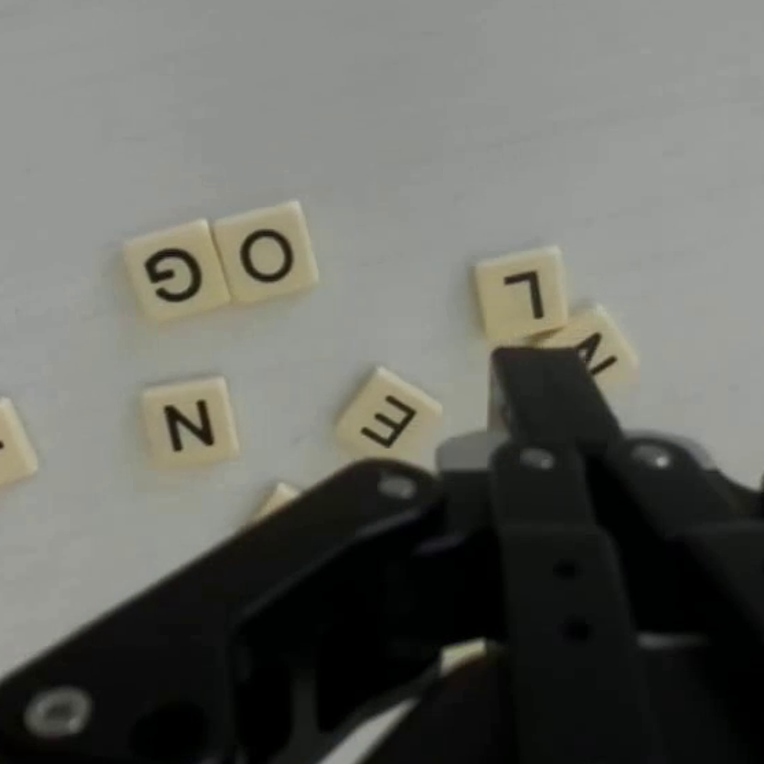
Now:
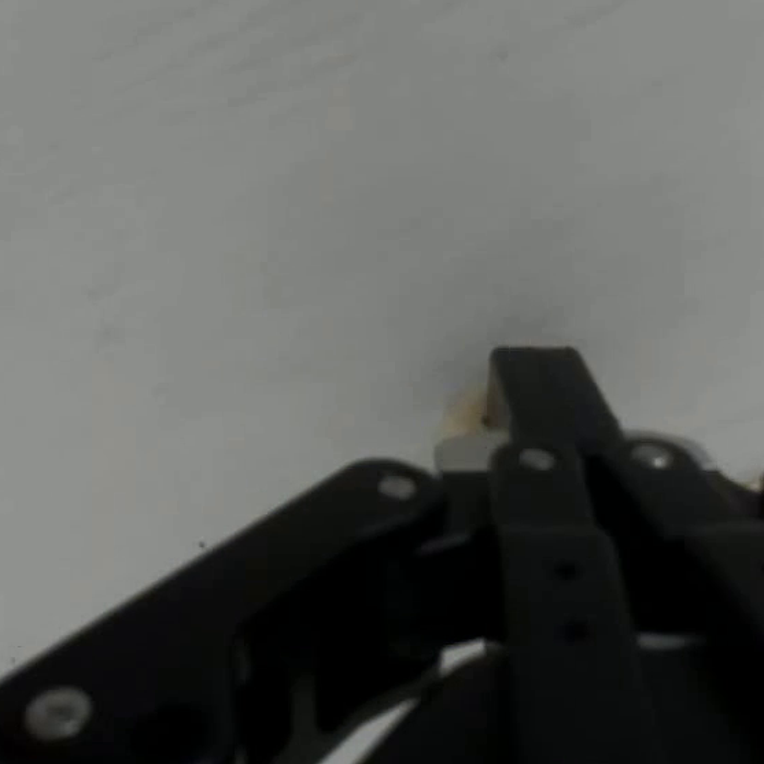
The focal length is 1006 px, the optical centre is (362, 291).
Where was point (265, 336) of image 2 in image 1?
out of view
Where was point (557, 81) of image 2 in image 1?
out of view
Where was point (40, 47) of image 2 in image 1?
out of view
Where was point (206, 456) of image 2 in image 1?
out of view
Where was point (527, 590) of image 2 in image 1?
on the gripper
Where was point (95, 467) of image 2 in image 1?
out of view
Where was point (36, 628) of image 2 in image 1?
out of view
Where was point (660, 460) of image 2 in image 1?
on the gripper
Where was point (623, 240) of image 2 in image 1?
out of view
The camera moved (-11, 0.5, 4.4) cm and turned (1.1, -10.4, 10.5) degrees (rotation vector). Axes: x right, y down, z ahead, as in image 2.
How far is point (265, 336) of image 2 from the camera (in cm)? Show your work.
Match in image 1: out of view, so can't triangulate
Depth by eye ≈ 17.4 cm
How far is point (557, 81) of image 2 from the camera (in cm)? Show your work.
Match in image 1: out of view, so can't triangulate
Depth by eye ≈ 16.0 cm
